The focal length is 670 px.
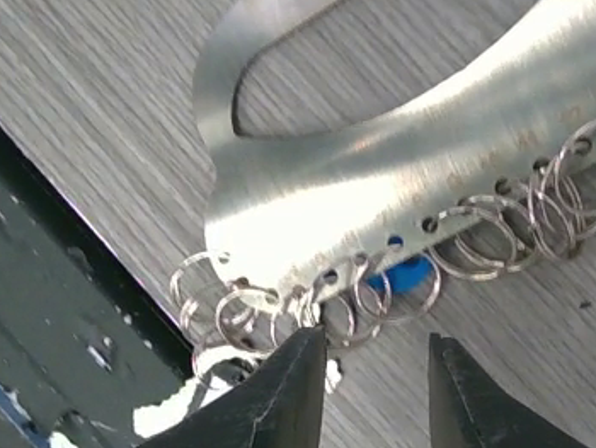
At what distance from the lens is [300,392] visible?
0.364 ft

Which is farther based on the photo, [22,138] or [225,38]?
[22,138]

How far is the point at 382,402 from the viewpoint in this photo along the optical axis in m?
0.183

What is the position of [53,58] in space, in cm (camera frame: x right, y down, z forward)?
(-7.0, -4.7, 20.7)

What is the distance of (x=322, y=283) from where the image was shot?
0.183 metres

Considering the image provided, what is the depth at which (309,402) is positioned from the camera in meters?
0.126

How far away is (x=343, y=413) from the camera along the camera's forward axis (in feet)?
0.617

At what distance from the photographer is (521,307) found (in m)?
0.163

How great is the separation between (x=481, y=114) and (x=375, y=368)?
74mm

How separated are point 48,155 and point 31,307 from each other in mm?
50

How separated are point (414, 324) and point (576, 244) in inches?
1.85

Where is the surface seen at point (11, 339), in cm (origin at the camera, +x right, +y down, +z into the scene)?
(-9.4, 3.9, 23.2)

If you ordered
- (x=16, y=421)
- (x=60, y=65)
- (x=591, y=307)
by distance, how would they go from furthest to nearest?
(x=16, y=421), (x=60, y=65), (x=591, y=307)

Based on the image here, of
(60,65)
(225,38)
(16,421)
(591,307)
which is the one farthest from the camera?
(16,421)

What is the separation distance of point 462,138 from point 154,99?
0.288 feet

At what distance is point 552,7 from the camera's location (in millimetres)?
150

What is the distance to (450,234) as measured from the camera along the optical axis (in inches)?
6.54

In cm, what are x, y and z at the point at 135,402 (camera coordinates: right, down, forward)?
(-5.1, 5.7, 21.7)

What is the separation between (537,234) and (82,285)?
0.139 m

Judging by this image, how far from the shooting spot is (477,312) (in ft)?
0.551

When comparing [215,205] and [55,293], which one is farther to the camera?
[55,293]

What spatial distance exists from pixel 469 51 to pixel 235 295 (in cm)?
9.1

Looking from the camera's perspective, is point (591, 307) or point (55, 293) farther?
point (55, 293)
